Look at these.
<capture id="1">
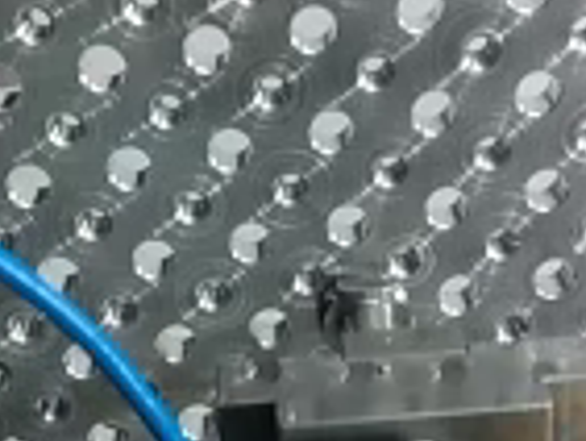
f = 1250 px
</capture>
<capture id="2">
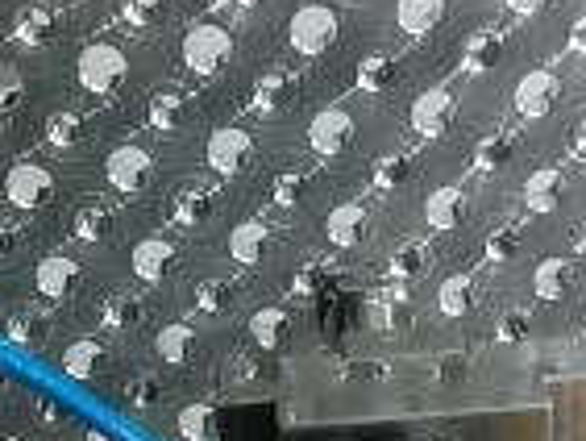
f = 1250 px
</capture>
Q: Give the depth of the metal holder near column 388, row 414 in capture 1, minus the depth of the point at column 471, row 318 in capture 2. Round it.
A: -5 in.
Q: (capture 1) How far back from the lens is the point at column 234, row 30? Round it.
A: 9 in.
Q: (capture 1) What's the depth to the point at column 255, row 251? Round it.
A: 10 in.
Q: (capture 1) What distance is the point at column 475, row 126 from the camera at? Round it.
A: 10 in.
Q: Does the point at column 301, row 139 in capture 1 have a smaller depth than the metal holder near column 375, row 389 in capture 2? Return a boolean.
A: False
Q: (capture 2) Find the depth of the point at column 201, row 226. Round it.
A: 10 in.
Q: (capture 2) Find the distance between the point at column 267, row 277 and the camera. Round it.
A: 10 in.
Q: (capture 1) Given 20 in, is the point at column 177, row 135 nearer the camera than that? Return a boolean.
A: True
